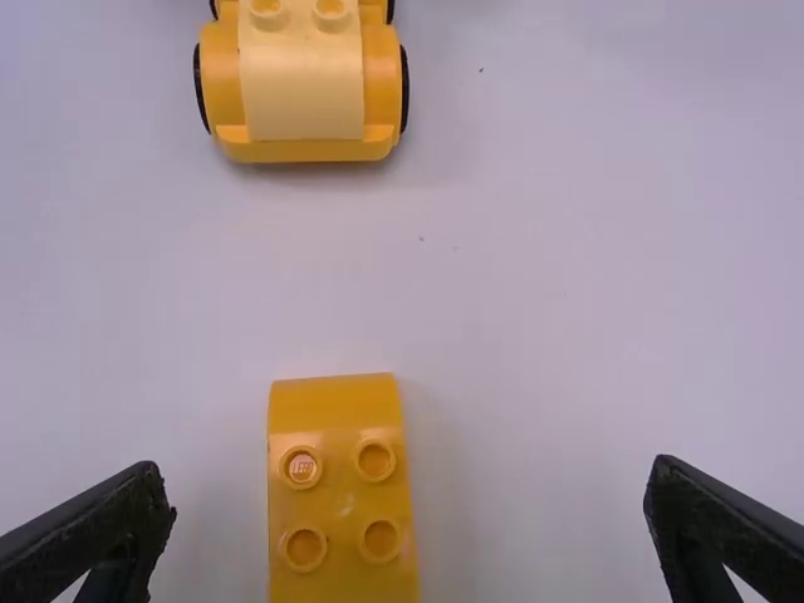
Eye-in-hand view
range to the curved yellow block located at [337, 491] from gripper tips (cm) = 2
